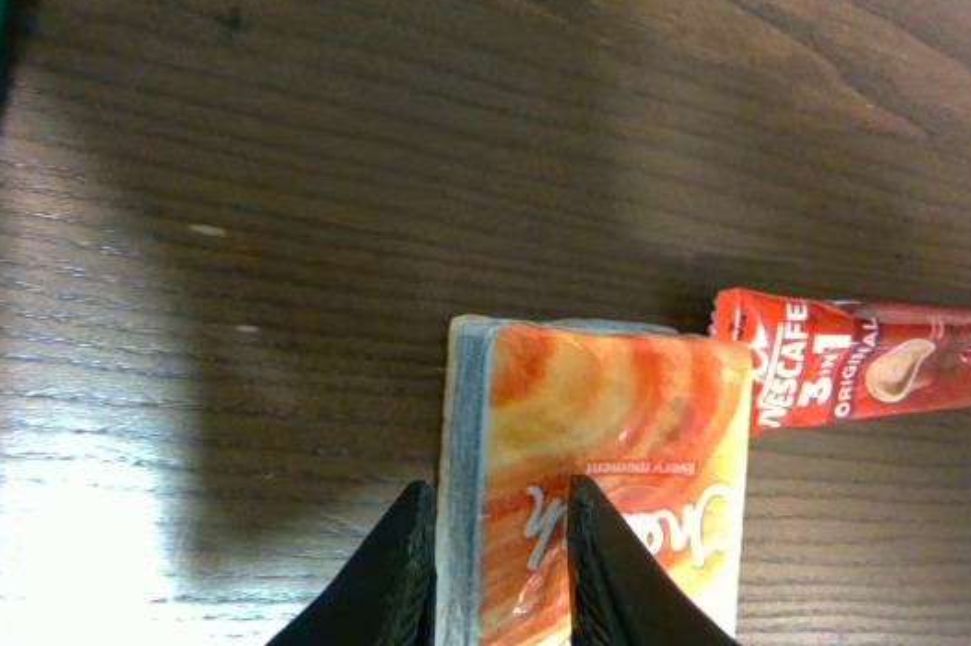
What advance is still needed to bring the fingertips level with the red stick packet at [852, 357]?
4.4 centimeters in the pointing direction.
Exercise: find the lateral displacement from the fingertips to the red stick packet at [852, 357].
7.9 centimeters to the right.
